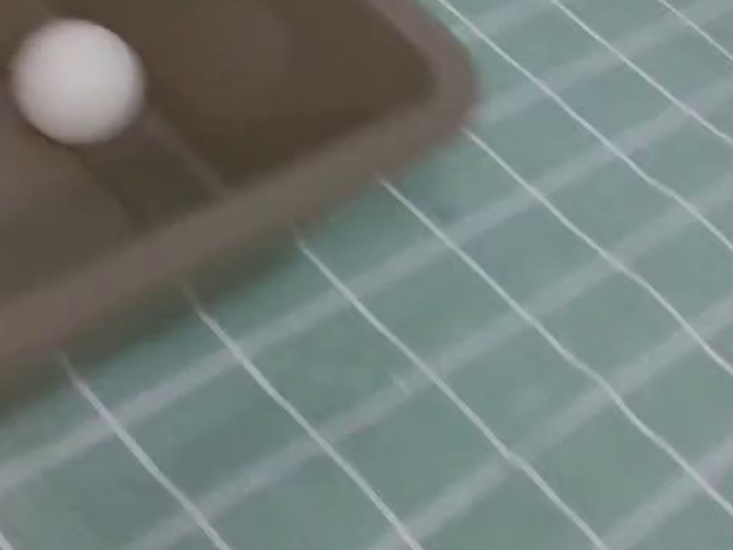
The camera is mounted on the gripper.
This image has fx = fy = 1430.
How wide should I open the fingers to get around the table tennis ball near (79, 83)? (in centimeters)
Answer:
Somewhere near 4.3 centimeters.
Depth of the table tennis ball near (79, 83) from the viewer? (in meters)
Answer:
The camera is 0.453 meters from the table tennis ball near (79, 83).
